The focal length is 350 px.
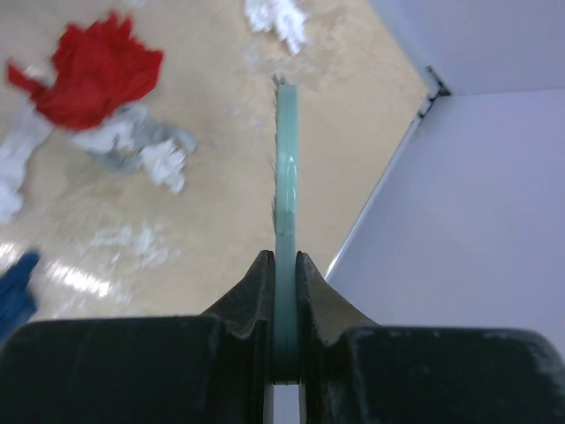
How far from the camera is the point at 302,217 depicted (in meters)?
0.420

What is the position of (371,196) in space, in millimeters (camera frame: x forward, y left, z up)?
(488, -115, 29)

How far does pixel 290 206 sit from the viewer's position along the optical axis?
0.490ft

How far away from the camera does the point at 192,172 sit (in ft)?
1.111

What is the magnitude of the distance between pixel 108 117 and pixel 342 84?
0.259 metres

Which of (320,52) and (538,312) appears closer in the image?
(538,312)

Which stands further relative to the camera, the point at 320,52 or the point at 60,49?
the point at 320,52

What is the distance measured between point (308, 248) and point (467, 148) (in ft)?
0.821

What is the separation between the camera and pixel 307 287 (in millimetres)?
103

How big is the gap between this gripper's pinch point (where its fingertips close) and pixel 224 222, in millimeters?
229

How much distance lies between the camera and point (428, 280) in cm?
40.3

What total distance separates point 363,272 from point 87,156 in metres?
0.349

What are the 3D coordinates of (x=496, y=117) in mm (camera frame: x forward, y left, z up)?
(452, -272, 131)

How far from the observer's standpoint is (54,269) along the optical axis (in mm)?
294

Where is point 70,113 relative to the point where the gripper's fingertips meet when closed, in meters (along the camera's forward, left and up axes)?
(0.094, 0.154, 0.092)

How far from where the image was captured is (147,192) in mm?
321

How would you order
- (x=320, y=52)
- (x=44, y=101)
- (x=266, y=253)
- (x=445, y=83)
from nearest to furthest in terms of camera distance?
(x=266, y=253) → (x=44, y=101) → (x=320, y=52) → (x=445, y=83)

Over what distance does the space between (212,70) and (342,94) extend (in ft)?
0.529

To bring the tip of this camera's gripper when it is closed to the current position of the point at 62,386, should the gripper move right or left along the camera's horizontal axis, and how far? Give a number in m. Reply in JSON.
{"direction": "left", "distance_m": 0.019}

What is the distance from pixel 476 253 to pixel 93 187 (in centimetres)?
39.0

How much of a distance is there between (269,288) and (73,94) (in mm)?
229

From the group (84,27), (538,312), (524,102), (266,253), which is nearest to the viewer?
(266,253)

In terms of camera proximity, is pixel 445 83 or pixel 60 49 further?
pixel 445 83

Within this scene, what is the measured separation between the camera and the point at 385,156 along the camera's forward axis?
0.472 meters

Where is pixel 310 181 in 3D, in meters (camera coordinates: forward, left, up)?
(0.414, -0.025, 0.043)

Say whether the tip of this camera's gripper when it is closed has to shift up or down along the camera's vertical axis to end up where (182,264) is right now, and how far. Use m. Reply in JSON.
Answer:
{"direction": "down", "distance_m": 0.030}

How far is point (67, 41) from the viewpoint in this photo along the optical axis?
0.250 m
